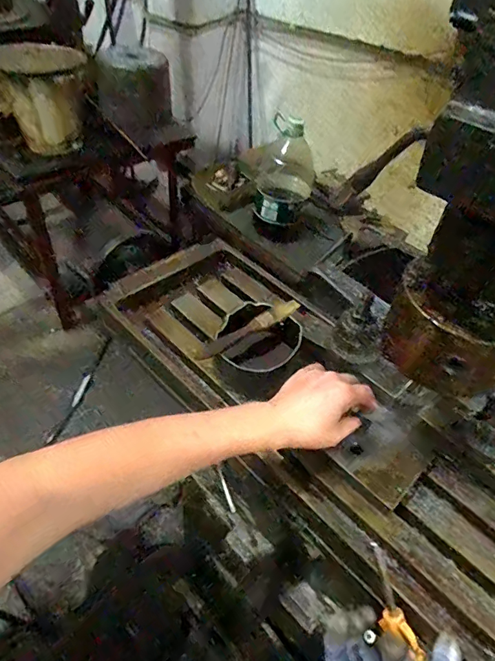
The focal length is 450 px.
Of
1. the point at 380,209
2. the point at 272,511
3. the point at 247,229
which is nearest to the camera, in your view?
the point at 272,511

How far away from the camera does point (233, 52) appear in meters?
1.99

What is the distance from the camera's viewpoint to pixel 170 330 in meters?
0.68

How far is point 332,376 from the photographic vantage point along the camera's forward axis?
45.6cm

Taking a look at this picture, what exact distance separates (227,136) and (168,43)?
1.599 ft

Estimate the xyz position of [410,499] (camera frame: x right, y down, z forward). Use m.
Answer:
(0.171, 0.178, 0.474)

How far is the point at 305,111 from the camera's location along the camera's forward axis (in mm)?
1835

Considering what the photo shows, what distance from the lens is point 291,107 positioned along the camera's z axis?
6.195 feet

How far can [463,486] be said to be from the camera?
47.7 centimetres

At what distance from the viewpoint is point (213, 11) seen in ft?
6.04

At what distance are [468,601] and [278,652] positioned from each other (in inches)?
10.20

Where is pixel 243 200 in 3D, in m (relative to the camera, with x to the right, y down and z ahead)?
(-0.014, -0.440, 1.533)

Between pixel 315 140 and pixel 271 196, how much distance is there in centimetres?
52.7

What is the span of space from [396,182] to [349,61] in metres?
0.47

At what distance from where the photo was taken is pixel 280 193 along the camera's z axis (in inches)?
57.11

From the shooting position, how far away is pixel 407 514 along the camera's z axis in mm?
466

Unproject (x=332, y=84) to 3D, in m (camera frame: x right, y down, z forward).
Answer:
(0.323, -0.935, 1.715)

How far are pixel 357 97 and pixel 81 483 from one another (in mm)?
1784

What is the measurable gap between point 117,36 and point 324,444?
221.8 centimetres

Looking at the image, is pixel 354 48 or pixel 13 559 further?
pixel 354 48

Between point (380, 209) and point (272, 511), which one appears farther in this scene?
point (380, 209)

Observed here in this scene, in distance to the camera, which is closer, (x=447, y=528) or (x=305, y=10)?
(x=447, y=528)

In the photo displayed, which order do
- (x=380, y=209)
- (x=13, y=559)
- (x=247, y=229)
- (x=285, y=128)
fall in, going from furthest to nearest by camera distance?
(x=380, y=209) > (x=247, y=229) > (x=285, y=128) > (x=13, y=559)
